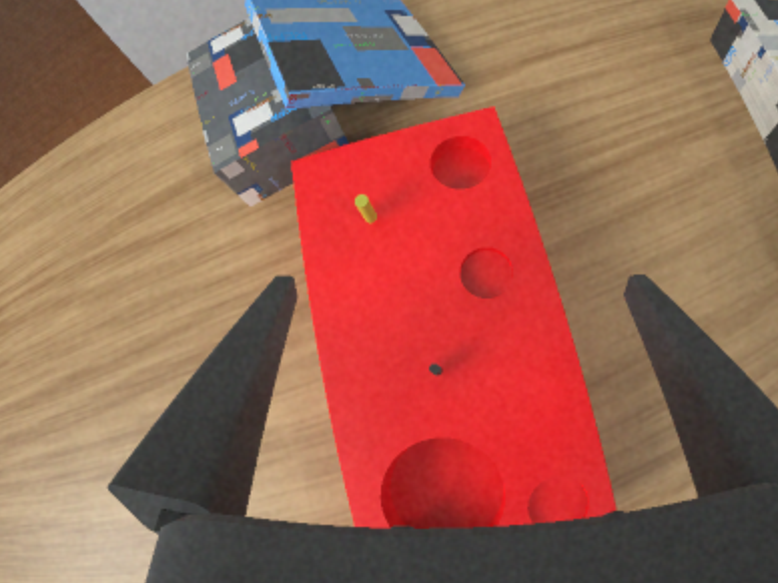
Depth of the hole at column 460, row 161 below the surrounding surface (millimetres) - 11 millimetres
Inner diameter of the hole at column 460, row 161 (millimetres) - 29 millimetres
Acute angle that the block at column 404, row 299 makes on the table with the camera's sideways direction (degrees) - 78 degrees
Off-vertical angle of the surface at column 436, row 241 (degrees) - 90 degrees
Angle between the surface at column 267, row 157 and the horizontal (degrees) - 89 degrees
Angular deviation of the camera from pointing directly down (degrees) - 18 degrees
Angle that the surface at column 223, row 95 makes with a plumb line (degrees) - 90 degrees
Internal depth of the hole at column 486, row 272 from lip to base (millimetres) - 5 millimetres
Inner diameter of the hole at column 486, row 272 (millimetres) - 23 millimetres
